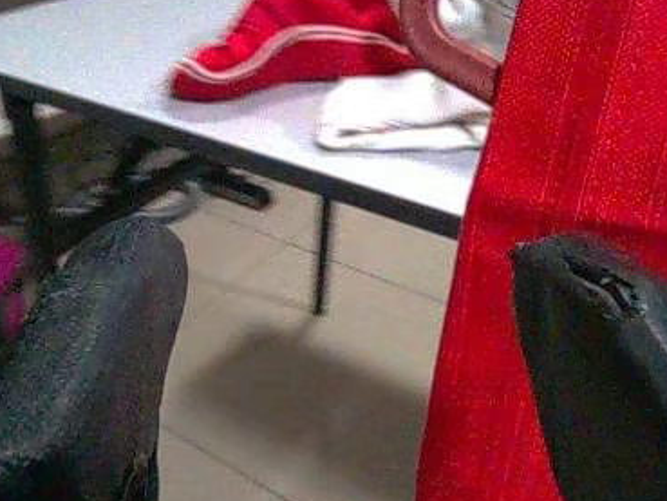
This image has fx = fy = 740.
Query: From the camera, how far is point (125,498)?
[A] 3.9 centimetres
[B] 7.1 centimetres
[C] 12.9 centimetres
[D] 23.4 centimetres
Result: B
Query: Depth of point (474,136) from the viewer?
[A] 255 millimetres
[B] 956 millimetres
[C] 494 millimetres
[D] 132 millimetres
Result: C
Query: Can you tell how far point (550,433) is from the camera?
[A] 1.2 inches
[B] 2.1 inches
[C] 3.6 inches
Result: C
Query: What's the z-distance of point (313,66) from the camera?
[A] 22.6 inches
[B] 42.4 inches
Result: A
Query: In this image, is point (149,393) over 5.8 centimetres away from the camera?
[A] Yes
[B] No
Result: A
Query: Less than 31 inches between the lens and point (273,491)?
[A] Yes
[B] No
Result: B
